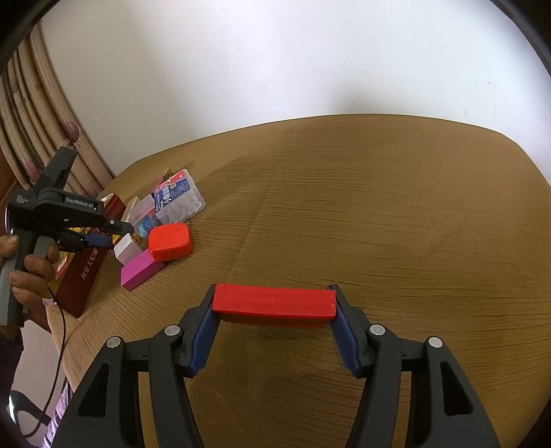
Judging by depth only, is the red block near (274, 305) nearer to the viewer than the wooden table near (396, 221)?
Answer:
Yes.
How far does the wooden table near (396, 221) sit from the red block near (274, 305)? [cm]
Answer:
13 centimetres.
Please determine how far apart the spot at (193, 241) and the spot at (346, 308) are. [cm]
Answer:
18 centimetres.
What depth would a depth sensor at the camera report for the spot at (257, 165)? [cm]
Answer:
29 centimetres.
